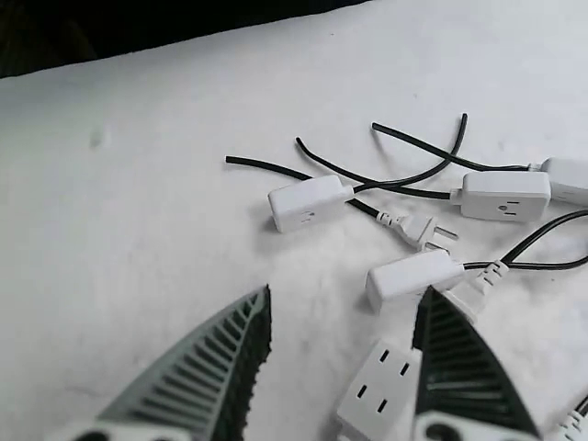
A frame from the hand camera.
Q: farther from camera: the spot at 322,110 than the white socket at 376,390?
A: Yes.
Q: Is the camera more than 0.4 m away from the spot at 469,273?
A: No.
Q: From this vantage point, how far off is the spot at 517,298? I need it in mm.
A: Depth: 227 mm.
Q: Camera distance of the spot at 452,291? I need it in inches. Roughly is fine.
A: Approximately 9 in.
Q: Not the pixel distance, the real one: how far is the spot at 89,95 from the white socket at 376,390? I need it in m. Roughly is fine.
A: About 0.29 m, straight-line.
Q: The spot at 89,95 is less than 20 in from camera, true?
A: Yes.
